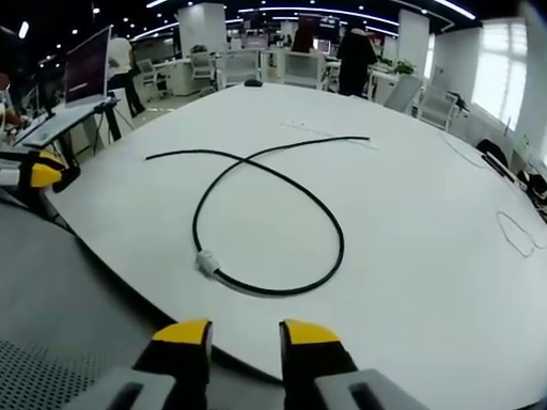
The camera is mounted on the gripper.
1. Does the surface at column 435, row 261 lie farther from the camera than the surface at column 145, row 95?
Nope.
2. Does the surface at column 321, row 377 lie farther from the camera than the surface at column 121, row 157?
Nope.
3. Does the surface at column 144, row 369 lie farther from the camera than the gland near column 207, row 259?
Nope.
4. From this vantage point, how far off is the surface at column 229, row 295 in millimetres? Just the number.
241
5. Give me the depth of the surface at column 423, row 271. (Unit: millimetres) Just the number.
272
